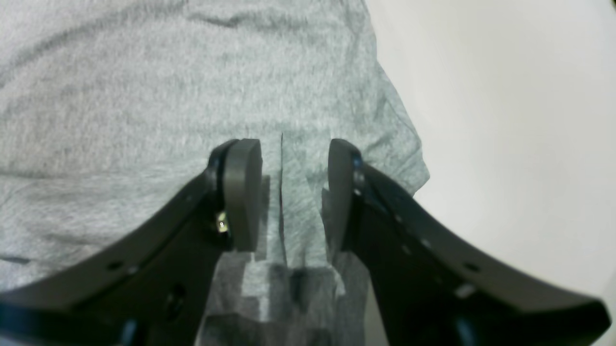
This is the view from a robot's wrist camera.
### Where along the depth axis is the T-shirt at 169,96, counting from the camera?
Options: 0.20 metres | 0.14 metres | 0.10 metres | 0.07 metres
0.20 metres

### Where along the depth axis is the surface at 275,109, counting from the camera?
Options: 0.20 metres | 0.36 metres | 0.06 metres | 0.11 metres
0.20 metres

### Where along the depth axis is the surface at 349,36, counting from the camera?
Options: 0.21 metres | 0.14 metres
0.21 metres

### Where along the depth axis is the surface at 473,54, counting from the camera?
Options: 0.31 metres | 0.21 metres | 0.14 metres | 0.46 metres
0.21 metres

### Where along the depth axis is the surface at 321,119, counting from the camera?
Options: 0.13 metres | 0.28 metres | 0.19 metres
0.19 metres

